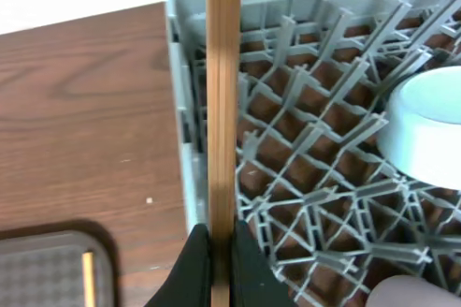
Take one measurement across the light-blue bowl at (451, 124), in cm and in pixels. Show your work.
Real size ~ 10.2 cm
Edges: (445, 67), (445, 187)
Apparent size = 187 - 67 = 120 px
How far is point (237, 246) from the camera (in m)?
0.075
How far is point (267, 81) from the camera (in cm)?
35.1
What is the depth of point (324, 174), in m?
0.308
